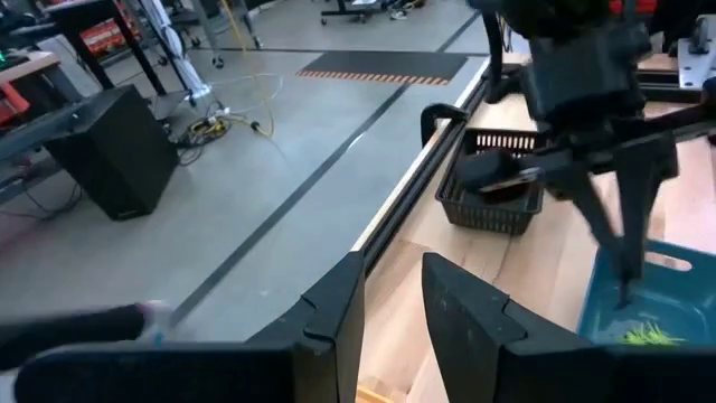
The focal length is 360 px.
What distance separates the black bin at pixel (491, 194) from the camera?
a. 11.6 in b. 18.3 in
a. 11.6 in
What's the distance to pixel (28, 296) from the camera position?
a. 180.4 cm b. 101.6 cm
a. 180.4 cm
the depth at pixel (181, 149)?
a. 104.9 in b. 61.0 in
a. 104.9 in
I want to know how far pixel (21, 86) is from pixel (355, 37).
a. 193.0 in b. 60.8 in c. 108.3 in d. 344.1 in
c. 108.3 in
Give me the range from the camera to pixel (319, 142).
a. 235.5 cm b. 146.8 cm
a. 235.5 cm
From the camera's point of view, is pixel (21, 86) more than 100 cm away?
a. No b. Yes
b. Yes
